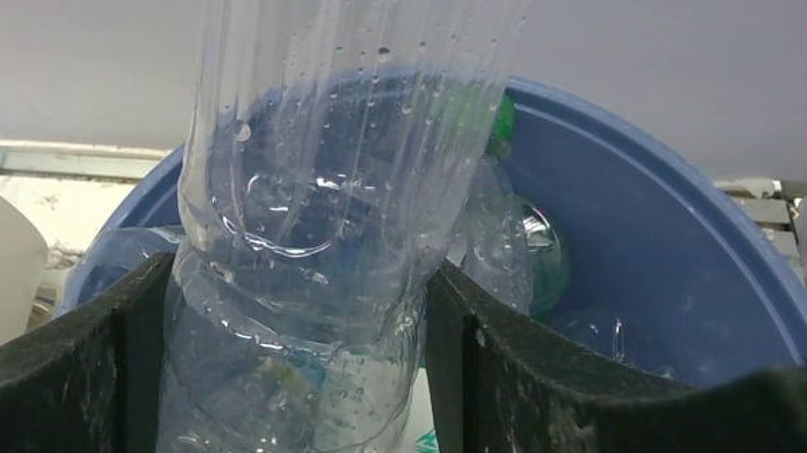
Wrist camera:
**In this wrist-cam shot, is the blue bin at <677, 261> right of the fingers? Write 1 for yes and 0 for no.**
1

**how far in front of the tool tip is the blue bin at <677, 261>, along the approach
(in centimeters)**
2.8 centimeters.

